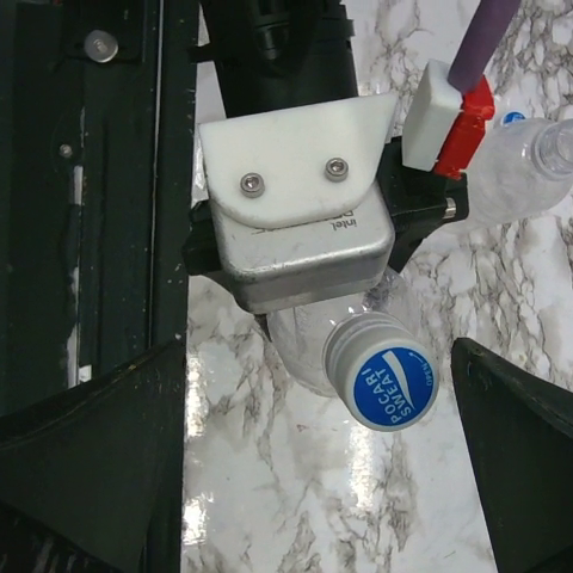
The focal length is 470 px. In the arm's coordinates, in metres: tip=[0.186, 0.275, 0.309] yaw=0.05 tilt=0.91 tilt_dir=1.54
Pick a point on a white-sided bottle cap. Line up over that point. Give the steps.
White-sided bottle cap: pixel (381, 370)
Where the gripper would land: (311, 343)
Offset right in the image ≈ 0.017 m
Offset up in the image ≈ -0.004 m
Image right, in the arm's axes = (cos(yaw), sin(yaw)) = (cos(0.05), sin(0.05)) = (0.999, 0.050)
Image up, in the arm's axes = (-sin(yaw), cos(yaw)) = (-0.050, 0.999)
Move = offset right * image right + offset up * image up = 0.017 * (0.999, 0.050) + (-0.004) * (-0.050, 0.999) = (0.017, -0.003) m
New position = tip + move = (0.186, 0.275) + (0.017, -0.003) = (0.203, 0.272) m
Distance to move = sqrt(0.017^2 + (-0.003)^2) = 0.017 m
Lined up before moving (within 0.02 m)? 0.017 < 0.02, so yes
